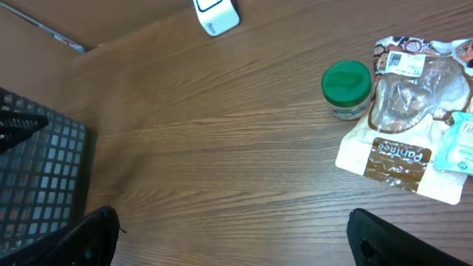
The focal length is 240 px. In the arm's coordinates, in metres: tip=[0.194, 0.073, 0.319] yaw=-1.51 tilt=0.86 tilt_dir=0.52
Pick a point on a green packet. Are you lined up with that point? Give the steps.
Green packet: at (454, 158)
Going straight down, the gripper lands at: (332, 212)
Error right in the image ≈ 0.153 m
Error up in the image ≈ 0.066 m
Image right, in the arm's axes = (cos(yaw), sin(yaw)) = (cos(-1.51), sin(-1.51)) = (0.061, -0.998)
Image up, in the arm's axes = (-sin(yaw), cos(yaw)) = (0.998, 0.061)
Move = error right × image right + error up × image up = 0.153 × (0.061, -0.998) + 0.066 × (0.998, 0.061) = (0.075, -0.149) m
Goal = tip + move = (0.194, 0.073) + (0.075, -0.149) = (0.269, -0.076) m
Distance to move = √(0.075² + (-0.149)²) = 0.167 m
Lined up (within 0.02 m)? 0.167 ≥ 0.02, so no
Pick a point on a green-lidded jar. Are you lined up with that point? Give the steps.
Green-lidded jar: at (347, 76)
Going straight down, the gripper lands at: (332, 212)
Error right in the image ≈ 0.050 m
Error up in the image ≈ 0.184 m
Image right, in the arm's axes = (cos(yaw), sin(yaw)) = (cos(-1.51), sin(-1.51)) = (0.061, -0.998)
Image up, in the arm's axes = (-sin(yaw), cos(yaw)) = (0.998, 0.061)
Move = error right × image right + error up × image up = 0.050 × (0.061, -0.998) + 0.184 × (0.998, 0.061) = (0.187, -0.039) m
Goal = tip + move = (0.194, 0.073) + (0.187, -0.039) = (0.381, 0.034) m
Distance to move = √(0.187² + (-0.039)²) = 0.191 m
Lined up (within 0.02 m)? 0.191 ≥ 0.02, so no
